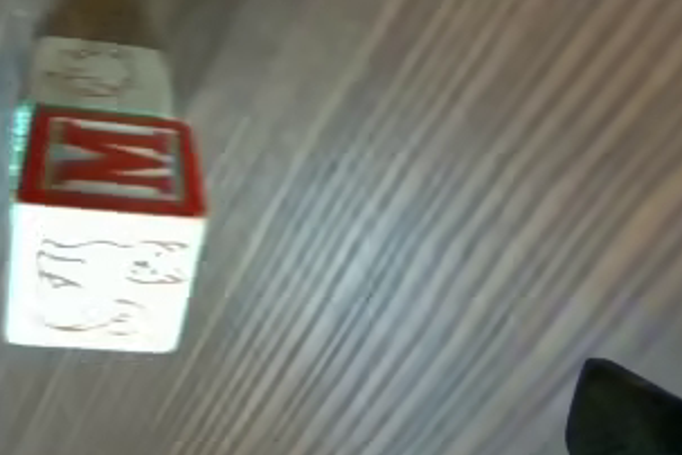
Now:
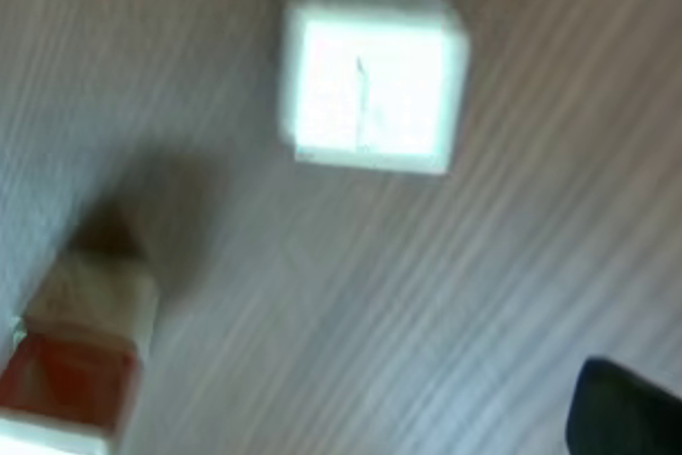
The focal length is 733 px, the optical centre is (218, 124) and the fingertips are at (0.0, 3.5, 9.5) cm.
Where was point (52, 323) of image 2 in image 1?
[64, 105]
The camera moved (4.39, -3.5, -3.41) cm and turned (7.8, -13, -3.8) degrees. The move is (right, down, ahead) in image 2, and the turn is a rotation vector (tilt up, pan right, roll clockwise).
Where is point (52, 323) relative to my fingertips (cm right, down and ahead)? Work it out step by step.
Same point in image 1: (64, 105)
Lens distortion: small
Corrected for the turn = (64, 105) rotated by (-7.8, 13, 3.8) degrees = (231, 200)
Shift in x = 231 - 52 = 179 px
Pixels from centre = 231 - 218 = 13 px
Depth = (focal length * move right - pixels from centre * move ahead) / shift = (733 * 4.39 - 13 * (-3.41)) / 179 = (3217.87 - (-44.33)) / 179 = 3262.2 / 179 = 18.2 cm
Right of the camera = (x - centre x) * depth / focal length = (52 - 218) * 18.2 / 733 = -4.1 cm
Down from the camera = (y - centre y) * depth / focal length = (323 - 124) * 18.2 / 733 = 4.9 cm
From the fingertips = (right, down, depth) - fingertips = (-4.1, 4.9, 18.2) - (0.0, 3.5, 9.5) = (-4.1, 1.4, 8.7) cm
If I closed now, would that point be between the fingertips? no
